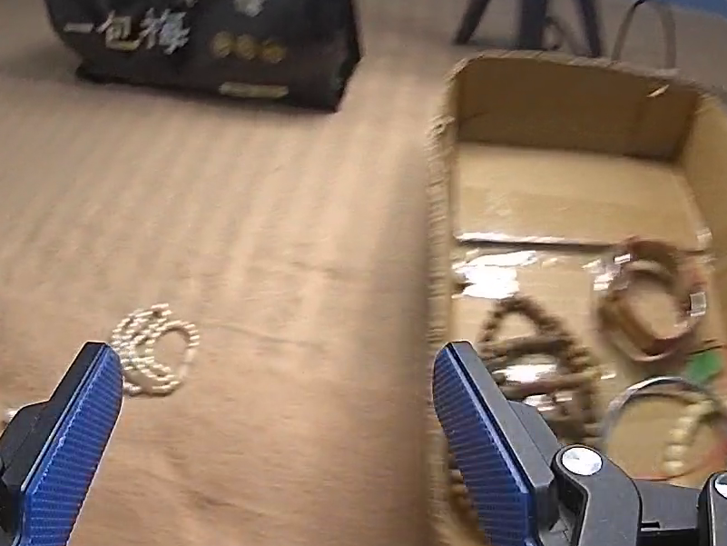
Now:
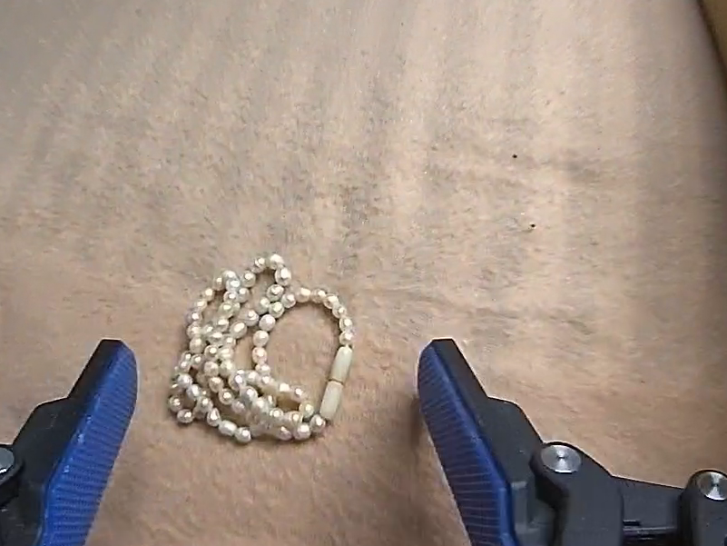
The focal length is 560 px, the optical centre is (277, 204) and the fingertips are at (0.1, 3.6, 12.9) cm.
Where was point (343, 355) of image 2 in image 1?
[190, 352]
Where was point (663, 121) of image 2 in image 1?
[391, 247]
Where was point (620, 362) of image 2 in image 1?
[340, 368]
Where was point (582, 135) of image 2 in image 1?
[339, 254]
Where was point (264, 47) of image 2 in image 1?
[175, 193]
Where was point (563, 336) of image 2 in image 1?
[309, 353]
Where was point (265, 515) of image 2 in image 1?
[138, 432]
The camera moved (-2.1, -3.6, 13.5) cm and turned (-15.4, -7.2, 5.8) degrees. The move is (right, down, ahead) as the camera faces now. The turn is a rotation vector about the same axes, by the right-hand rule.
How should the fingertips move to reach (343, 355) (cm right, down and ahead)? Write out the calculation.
In image 1: (190, 352)
Lens distortion: small
Without the rotation = (190, 352) rotated by (15.4, 7.2, -5.8) degrees = (270, 202)
Parallax in y = 202 - 355 = -153 px
Pixels from centre = 202 - 204 = -2 px
Depth = (focal length * move down - pixels from centre * move ahead) / parallax = (560 * (-3.6) - (-2) * 13.5) / (-153) = (-2016 - (-27)) / (-153) = -1989 / (-153) = 13.0 cm
Right of the camera = (x - centre x) * depth / focal length = (343 - 277) * 13.0 / 560 = 1.5 cm
Down from the camera = (y - centre y) * depth / focal length = (355 - 204) * 13.0 / 560 = 3.5 cm
From the fingertips = (right, down, depth) - fingertips = (1.5, 3.5, 13.0) - (0.1, 3.6, 12.9) = (1.4, -0.1, 0.1) cm
Would closing now pinch that exact spot? yes
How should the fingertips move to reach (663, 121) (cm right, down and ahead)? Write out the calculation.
In image 1: (391, 247)
Lens distortion: too large to triangulate
Estimated depth ~ 13.7 cm
Right of the camera ~ 11.5 cm
Down from the camera ~ -2.5 cm
From the fingertips = (right, down, depth) - fingertips = (11.5, -2.5, 13.7) - (0.1, 3.6, 12.9) = (11.4, -6.1, 0.8) cm
Would closing now pinch that exact spot? no
